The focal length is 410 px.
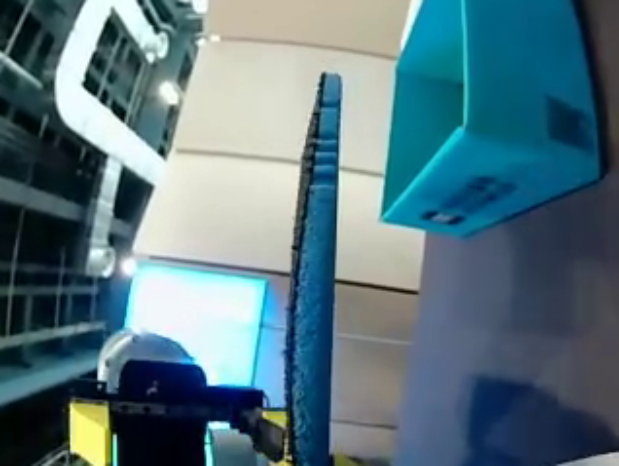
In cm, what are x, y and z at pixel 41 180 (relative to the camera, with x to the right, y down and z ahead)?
(-372.9, -90.0, 486.9)

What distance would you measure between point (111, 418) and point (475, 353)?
0.461 metres

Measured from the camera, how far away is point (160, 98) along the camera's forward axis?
614.6 centimetres

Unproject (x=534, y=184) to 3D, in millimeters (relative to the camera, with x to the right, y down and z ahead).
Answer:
(219, -56, 360)

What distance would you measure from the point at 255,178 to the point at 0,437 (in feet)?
17.630

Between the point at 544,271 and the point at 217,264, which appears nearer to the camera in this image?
the point at 544,271

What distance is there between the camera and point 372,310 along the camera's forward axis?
188.1 cm

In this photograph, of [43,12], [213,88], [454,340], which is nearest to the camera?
[454,340]

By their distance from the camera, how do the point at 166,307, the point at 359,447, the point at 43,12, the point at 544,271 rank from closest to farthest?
the point at 544,271
the point at 166,307
the point at 359,447
the point at 43,12

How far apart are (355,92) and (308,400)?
7.836ft

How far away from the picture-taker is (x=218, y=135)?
222.4 cm

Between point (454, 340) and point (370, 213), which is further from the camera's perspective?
point (370, 213)

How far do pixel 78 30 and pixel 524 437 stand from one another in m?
5.480

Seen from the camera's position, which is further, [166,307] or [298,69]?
[298,69]

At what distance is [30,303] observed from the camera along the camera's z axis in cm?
502.8

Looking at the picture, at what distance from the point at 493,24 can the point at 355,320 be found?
1678mm

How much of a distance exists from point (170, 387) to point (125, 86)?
6755 mm

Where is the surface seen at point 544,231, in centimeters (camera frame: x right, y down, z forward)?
(25.2, -1.1, 39.3)

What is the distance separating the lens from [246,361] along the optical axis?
1.708m

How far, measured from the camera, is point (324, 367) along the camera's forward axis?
3.18 inches

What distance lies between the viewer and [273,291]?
6.051 ft

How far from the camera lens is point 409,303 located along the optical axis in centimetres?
188.3

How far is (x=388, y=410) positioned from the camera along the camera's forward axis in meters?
1.896
